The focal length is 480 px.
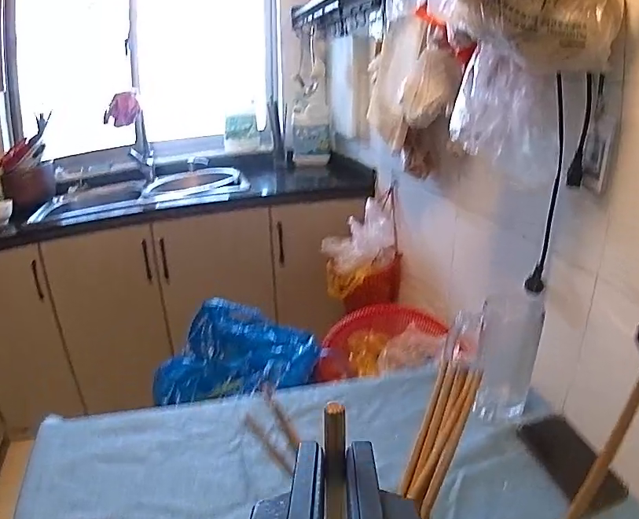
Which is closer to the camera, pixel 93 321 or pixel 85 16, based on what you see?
pixel 93 321

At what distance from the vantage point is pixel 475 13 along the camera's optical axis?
22.42 inches

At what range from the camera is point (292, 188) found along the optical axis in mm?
1531

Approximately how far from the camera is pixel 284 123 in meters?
1.890

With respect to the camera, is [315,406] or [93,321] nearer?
[315,406]

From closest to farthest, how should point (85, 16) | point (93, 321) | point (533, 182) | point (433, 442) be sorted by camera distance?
point (433, 442) → point (533, 182) → point (93, 321) → point (85, 16)

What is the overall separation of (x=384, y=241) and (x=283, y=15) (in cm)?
111.2

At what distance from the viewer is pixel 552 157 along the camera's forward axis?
704mm

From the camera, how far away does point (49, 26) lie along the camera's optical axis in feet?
5.381

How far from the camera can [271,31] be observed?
1855 mm

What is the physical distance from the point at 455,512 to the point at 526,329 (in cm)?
23.2

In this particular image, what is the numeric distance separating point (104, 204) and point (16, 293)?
41.1cm

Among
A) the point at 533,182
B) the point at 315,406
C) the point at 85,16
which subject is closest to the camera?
the point at 315,406

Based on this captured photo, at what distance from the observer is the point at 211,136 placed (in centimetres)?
196.7

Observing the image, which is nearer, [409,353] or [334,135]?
[409,353]

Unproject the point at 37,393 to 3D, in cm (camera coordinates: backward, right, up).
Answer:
(-146.2, -101.1, -43.9)

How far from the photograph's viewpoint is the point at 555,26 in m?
0.512

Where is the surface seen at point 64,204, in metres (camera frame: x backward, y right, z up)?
(-1.564, -0.912, 0.226)

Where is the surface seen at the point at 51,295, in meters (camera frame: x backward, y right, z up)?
(-1.370, -0.852, -0.087)

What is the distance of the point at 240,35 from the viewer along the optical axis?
187.5cm

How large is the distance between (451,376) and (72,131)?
1.950 m

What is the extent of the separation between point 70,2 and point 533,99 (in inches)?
73.47

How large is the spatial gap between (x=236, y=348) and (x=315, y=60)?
1.248 meters
